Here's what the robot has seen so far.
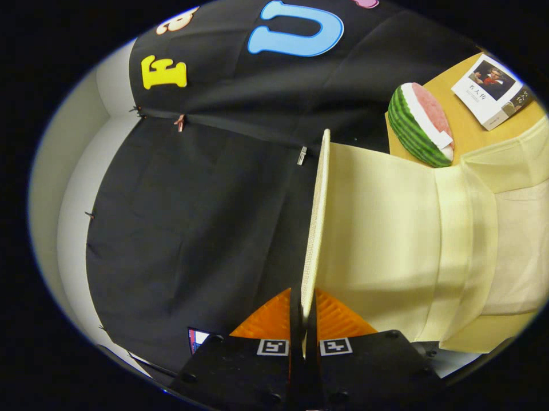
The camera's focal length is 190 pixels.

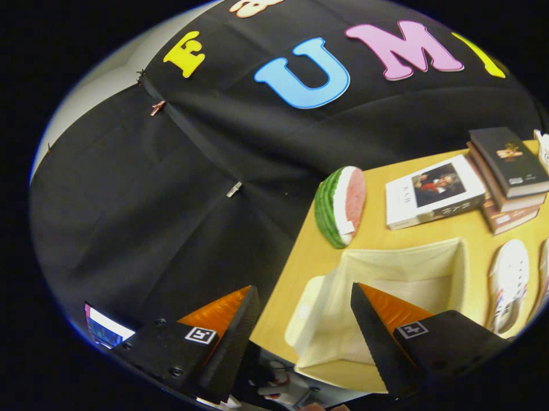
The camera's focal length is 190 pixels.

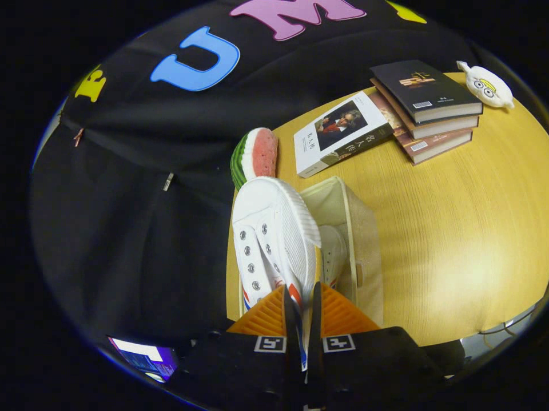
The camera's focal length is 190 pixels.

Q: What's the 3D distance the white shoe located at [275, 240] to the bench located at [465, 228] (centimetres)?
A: 32.5
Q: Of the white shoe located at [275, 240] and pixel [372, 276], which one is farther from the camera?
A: pixel [372, 276]
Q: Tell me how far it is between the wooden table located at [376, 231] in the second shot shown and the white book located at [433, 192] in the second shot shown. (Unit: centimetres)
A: 20.6
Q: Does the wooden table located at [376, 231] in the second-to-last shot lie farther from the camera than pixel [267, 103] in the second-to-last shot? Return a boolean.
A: false
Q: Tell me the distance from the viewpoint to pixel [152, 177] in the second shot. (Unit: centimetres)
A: 78.1
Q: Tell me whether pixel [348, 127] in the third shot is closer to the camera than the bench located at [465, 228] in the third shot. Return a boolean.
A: false
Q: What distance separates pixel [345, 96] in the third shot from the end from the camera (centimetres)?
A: 60.8
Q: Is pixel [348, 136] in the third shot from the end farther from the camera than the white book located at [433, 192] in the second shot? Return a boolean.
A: true
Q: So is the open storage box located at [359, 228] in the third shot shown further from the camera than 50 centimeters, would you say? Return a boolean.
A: false
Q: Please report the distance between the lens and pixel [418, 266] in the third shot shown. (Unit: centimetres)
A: 24.1
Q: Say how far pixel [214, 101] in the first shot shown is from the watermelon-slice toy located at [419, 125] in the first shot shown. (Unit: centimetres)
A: 87.4
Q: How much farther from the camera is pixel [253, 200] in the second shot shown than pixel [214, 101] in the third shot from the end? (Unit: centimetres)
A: 32.4
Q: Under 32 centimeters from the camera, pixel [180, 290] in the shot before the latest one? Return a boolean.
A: false
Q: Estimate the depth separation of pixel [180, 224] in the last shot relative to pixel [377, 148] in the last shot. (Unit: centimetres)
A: 56.7
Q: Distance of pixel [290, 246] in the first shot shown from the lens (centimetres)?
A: 81.9
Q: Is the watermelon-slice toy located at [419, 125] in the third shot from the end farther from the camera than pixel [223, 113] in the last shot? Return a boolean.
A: false
